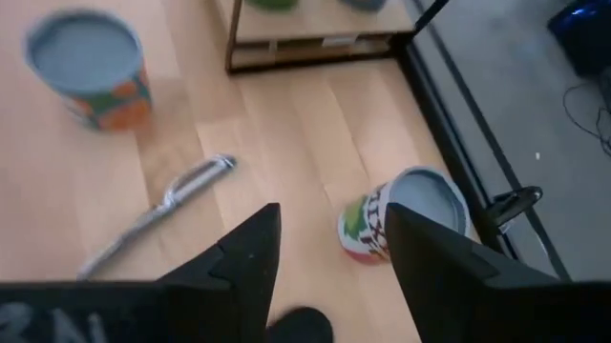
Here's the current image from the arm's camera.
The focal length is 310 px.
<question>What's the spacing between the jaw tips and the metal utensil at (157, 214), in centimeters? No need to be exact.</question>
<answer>16</answer>
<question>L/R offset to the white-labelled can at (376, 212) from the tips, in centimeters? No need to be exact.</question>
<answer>right by 4</answer>
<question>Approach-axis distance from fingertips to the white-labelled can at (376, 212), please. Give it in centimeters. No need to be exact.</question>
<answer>10</answer>
